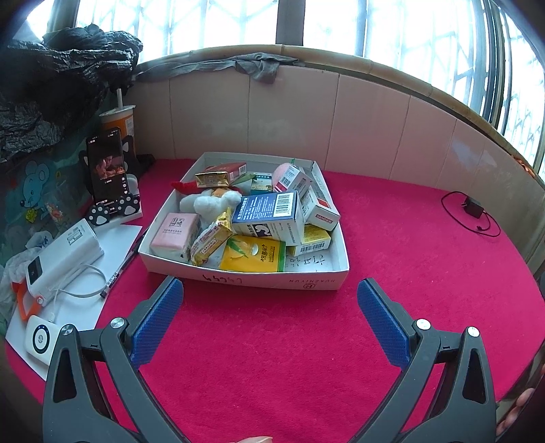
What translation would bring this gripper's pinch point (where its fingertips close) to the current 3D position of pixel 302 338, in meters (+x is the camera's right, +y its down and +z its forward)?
(0.035, 0.087, 0.066)

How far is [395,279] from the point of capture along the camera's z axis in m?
0.259

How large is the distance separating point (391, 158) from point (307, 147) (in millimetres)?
237

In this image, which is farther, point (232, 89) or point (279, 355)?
point (232, 89)

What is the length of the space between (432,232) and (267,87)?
1.565 feet

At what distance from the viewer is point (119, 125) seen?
323 mm

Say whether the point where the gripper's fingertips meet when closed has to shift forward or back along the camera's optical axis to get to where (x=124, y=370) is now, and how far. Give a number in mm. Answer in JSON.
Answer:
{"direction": "back", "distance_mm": 90}

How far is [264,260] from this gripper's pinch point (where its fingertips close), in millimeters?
110

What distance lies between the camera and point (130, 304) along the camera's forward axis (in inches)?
7.88

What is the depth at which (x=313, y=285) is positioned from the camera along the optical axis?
9.25 inches

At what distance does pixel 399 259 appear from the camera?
291mm

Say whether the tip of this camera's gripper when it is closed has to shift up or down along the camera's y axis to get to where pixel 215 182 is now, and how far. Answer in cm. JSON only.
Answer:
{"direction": "up", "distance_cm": 9.4}

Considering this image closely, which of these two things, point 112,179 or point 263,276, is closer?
point 263,276

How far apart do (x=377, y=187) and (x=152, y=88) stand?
619mm

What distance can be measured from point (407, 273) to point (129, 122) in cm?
60.5

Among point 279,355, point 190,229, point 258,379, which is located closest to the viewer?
point 258,379

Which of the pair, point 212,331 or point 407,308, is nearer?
point 212,331

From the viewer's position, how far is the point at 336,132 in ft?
1.495

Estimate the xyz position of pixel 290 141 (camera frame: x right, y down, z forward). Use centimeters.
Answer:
(4.9, -19.6, 47.8)

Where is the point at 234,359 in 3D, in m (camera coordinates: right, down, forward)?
(-0.034, 0.134, 0.174)

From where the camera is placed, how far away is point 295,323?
0.691 feet

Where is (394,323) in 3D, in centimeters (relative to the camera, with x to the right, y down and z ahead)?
(5.0, 4.0, 6.7)

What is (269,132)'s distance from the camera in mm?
465

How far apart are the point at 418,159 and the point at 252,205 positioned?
0.517 meters

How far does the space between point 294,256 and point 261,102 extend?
35.1 cm

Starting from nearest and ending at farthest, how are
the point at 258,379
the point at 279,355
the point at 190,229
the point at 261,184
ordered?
the point at 258,379 → the point at 279,355 → the point at 190,229 → the point at 261,184

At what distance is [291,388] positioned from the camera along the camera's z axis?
15.3 cm
